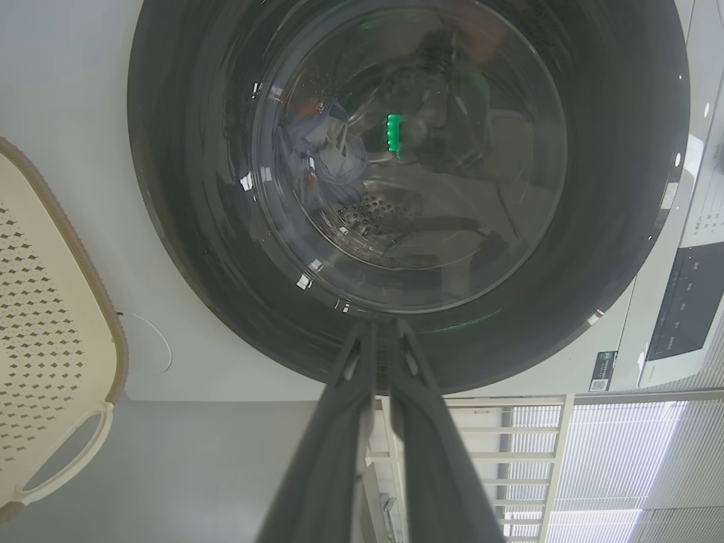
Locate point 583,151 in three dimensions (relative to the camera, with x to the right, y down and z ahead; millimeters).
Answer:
(198, -108, 313)

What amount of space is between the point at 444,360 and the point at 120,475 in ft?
1.761

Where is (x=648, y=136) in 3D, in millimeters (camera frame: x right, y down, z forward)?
(240, -114, 285)

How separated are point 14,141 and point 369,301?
40.7cm

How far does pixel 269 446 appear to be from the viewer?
1.049m

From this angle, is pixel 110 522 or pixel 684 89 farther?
pixel 110 522

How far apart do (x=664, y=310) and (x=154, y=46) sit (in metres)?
0.581

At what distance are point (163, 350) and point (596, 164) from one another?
21.67 inches

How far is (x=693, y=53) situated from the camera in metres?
0.288

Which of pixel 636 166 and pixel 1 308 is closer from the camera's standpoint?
pixel 636 166

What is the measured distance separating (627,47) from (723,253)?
0.279 m

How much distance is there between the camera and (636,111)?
282 millimetres

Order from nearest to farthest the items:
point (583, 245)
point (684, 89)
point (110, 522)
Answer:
point (684, 89) < point (583, 245) < point (110, 522)

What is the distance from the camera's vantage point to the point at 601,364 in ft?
1.425

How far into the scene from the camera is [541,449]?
4.682 feet

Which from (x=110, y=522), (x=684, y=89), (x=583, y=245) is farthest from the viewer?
(x=110, y=522)

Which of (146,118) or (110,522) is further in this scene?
(110,522)

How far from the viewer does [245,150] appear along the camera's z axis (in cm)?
35.8

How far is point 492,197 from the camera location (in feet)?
1.239

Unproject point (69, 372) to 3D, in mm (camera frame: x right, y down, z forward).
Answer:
(-319, 111, 411)

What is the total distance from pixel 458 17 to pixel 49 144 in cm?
42.0

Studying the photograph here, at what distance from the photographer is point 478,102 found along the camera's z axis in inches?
13.80

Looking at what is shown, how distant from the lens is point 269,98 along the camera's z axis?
1.146 ft
